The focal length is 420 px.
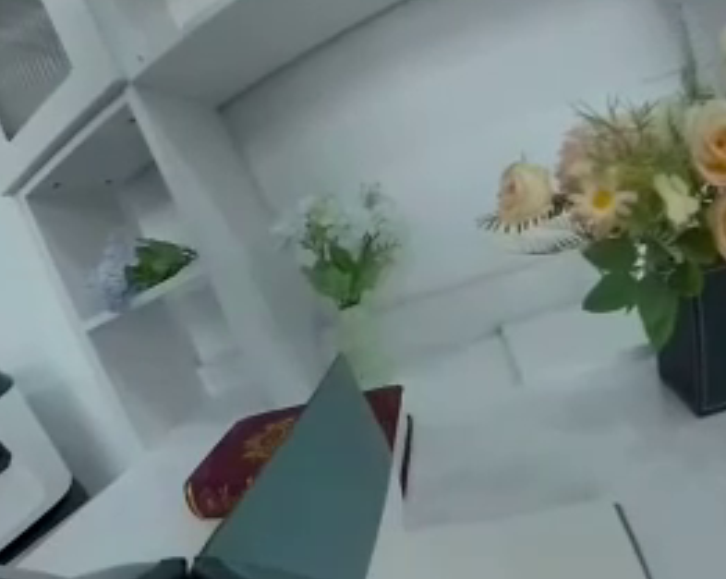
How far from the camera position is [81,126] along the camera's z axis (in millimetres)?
465

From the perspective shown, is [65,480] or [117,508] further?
[65,480]

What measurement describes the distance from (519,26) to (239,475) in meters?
0.696

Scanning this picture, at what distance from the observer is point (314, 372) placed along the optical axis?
67.5cm

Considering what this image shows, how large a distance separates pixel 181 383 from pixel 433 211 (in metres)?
0.538

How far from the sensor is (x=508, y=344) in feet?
1.981

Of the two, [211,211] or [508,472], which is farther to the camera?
[211,211]

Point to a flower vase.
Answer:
(694,247)

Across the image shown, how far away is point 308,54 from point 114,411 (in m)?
0.658

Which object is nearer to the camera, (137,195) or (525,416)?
(525,416)

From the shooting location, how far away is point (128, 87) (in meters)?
0.446

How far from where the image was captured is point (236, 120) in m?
0.682

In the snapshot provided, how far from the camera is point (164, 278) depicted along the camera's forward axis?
0.549m

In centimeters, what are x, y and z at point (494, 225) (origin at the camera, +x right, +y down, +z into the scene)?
(9.9, -4.8, 33.6)

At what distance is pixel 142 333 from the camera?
0.670 metres

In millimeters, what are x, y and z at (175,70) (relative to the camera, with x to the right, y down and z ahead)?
(-217, -292, 482)

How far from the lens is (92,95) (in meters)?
0.438

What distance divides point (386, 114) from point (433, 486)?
0.521m
